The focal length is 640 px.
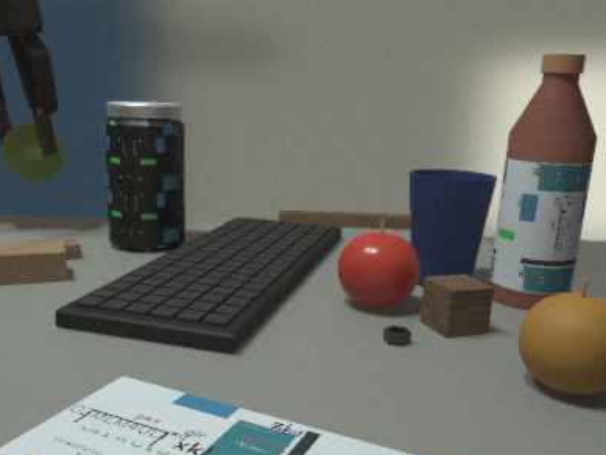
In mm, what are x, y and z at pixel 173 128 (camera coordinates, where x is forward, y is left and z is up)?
(625, 126, 96)

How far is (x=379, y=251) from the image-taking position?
47.8 centimetres

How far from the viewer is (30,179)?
27.45 inches

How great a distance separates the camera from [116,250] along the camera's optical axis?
2.111 ft

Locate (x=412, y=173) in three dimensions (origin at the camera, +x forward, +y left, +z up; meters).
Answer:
(0.557, -0.093, 0.045)

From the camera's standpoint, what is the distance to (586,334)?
1.136 feet

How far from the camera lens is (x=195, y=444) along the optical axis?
294 mm

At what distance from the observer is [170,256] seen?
1.850 feet

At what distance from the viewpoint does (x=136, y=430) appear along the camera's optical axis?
30.3 cm

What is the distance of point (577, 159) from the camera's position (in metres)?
0.493

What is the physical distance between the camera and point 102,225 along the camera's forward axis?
75.6 cm

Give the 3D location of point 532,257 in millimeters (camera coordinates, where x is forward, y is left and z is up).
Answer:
(509, -178, -24)
